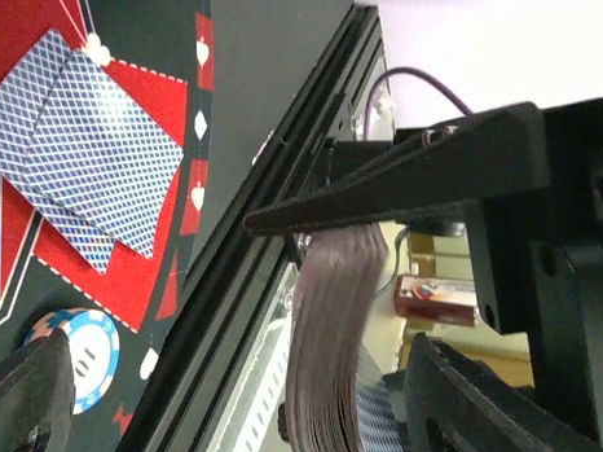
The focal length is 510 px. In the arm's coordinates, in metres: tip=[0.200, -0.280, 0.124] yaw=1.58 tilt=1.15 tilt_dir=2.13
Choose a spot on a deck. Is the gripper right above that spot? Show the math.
Deck: at (339, 368)
Where the gripper would land: (241, 365)
Offset right in the picture ≈ 0.005 m
Offset up in the picture ≈ 0.000 m
Picture right, in the arm's axes = (cos(yaw), sin(yaw)) = (cos(1.58), sin(1.58)) = (-0.009, 1.000)
Picture up, in the arm's axes = (-sin(yaw), cos(yaw)) = (-1.000, -0.009)
Move = offset right × picture right + offset up × picture up = 0.005 × (-0.009, 1.000) + 0.000 × (-1.000, -0.009) = (0.000, 0.005) m
New position = tip + move = (0.200, -0.280) + (0.000, 0.005) = (0.200, -0.275) m
Length of the move = √(0.000² + 0.005²) = 0.005 m
Lined up (within 0.02 m)? 0.005 < 0.02, so yes
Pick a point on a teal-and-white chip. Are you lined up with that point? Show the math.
Teal-and-white chip: at (87, 349)
Where the gripper would land: (241, 365)
Offset right in the picture ≈ 0.066 m, ignoring height (the point only appears left of the landing spot because of the viewpoint)
Offset up in the picture ≈ -0.026 m, ignoring height (the point only appears above the landing spot because of the viewpoint)
Picture right, in the arm's axes = (cos(yaw), sin(yaw)) = (cos(1.58), sin(1.58)) = (-0.009, 1.000)
Picture up, in the arm's axes = (-sin(yaw), cos(yaw)) = (-1.000, -0.009)
Move = offset right × picture right + offset up × picture up = 0.066 × (-0.009, 1.000) + (-0.026) × (-1.000, -0.009) = (0.025, 0.066) m
New position = tip + move = (0.200, -0.280) + (0.025, 0.066) = (0.225, -0.214) m
Length of the move = √(0.025² + 0.066²) = 0.071 m
Lined up (within 0.02 m)? 0.071 ≥ 0.02, so no
